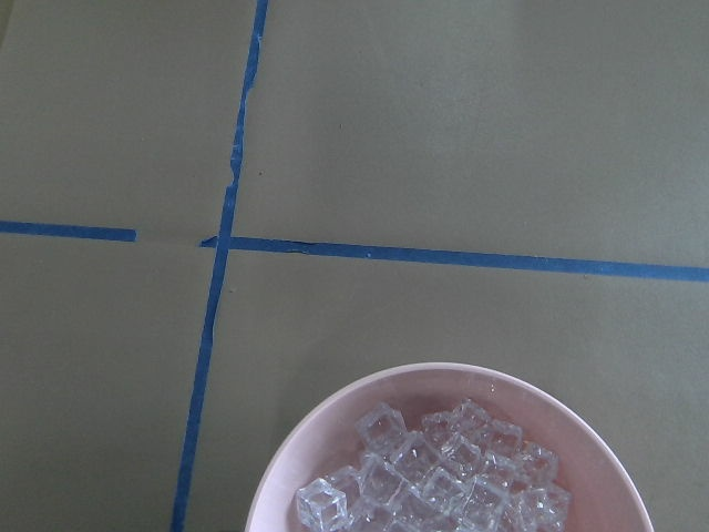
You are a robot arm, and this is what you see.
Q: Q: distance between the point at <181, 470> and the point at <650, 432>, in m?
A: 0.320 m
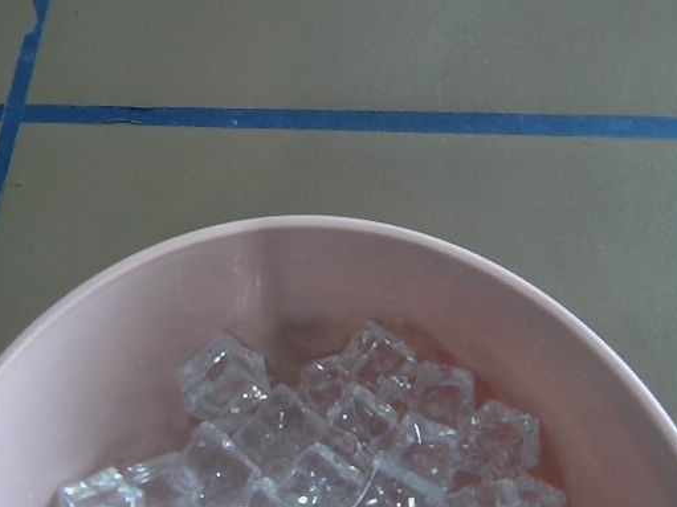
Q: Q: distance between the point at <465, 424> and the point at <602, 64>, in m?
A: 0.172 m
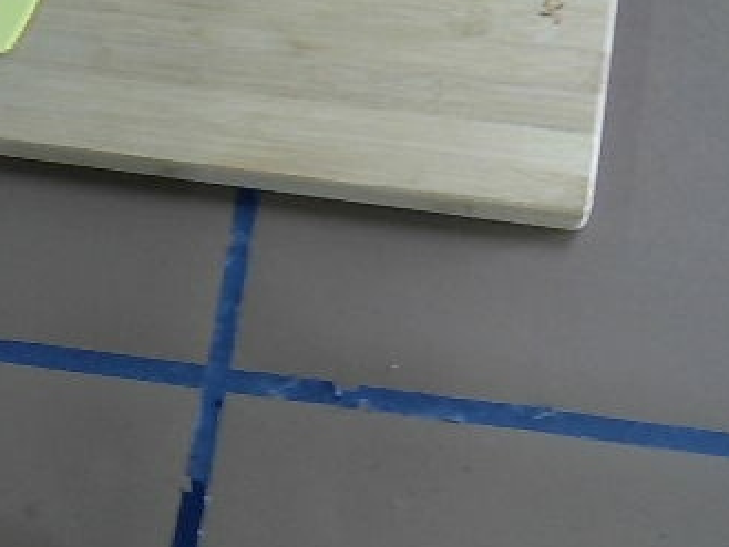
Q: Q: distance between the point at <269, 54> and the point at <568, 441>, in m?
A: 0.205 m
